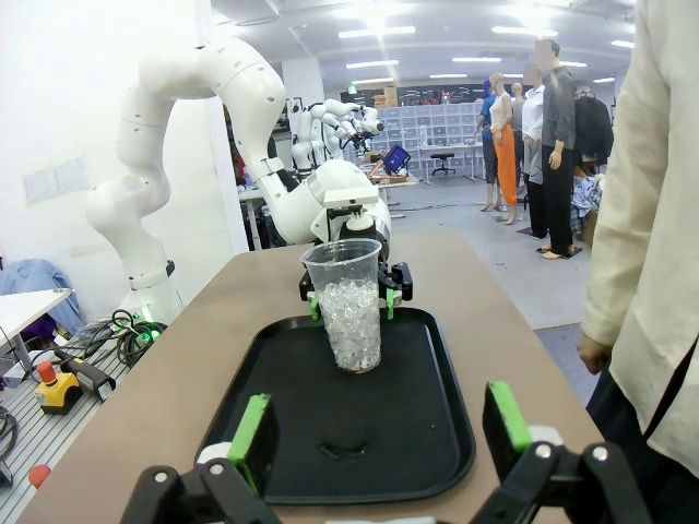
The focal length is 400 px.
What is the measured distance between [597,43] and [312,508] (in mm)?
6702

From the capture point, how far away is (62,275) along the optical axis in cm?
211.5

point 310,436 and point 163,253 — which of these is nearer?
point 310,436

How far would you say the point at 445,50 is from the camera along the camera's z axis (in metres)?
5.267

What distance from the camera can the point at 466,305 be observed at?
1.844 feet

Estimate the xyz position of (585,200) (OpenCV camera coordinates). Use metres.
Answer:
(2.309, -0.703, 3.260)

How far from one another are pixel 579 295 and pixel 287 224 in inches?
97.51

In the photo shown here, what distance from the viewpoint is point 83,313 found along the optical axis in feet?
7.369

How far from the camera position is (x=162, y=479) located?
0.085 metres

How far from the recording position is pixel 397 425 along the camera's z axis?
0.358m

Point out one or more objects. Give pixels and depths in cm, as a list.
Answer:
- cup (350, 311): 42.8 cm

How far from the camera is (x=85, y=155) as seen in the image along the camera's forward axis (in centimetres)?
186.1

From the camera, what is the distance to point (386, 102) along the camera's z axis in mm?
5533

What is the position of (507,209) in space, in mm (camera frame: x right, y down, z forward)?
(2031, -807, 4599)

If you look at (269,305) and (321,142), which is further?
(321,142)

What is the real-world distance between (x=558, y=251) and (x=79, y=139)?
12.110 ft

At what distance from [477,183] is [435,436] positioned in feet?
20.707

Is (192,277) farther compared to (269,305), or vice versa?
(192,277)
